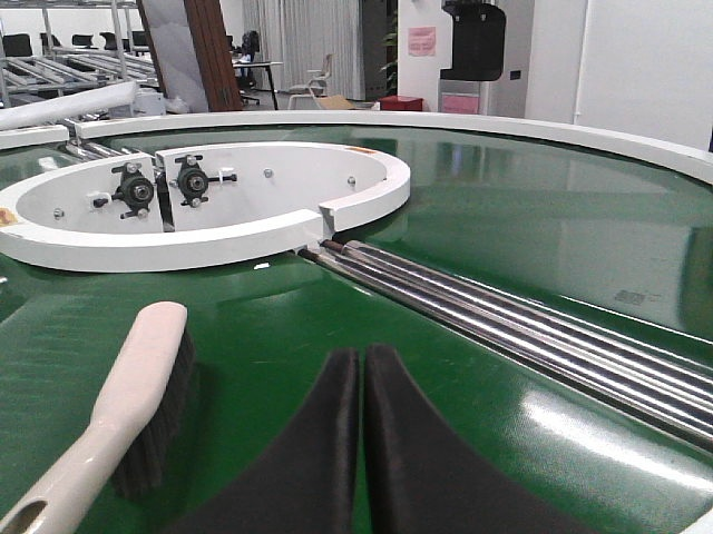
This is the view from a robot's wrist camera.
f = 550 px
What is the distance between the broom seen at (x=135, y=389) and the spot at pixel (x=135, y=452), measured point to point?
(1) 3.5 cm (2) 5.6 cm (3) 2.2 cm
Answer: 1
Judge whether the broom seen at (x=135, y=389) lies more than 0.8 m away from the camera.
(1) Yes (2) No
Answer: 2
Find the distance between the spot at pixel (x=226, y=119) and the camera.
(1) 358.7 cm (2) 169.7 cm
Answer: 2
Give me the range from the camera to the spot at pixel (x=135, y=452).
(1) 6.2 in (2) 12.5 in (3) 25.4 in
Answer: 2
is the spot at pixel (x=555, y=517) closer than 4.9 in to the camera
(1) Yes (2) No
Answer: 1
